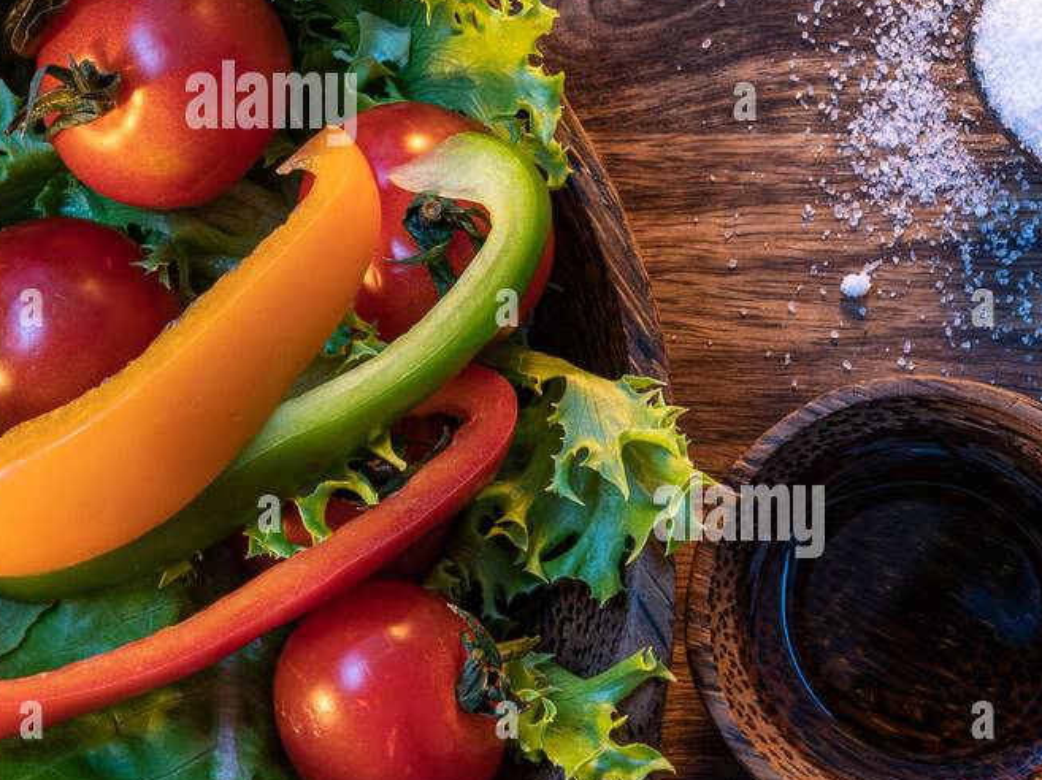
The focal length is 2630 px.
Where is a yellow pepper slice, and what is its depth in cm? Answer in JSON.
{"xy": [156, 401], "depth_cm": 39.2}
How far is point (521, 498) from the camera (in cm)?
41.6
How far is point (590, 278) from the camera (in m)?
0.42
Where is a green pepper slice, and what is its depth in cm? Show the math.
Pixel: (367, 384)
Endpoints: (16, 598), (547, 189)
Apparent span = sqrt((547 - 16)^2 + (598 - 189)^2) = 670 px
Real span ≈ 10.2 cm
Distance = focal length * real span / apparent span = 2630 * 10.2 / 670 = 40.0 cm
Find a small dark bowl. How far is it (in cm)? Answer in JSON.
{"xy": [1015, 443], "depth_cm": 43.4}
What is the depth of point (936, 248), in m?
0.47
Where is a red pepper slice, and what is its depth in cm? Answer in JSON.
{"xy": [202, 633], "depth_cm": 39.9}
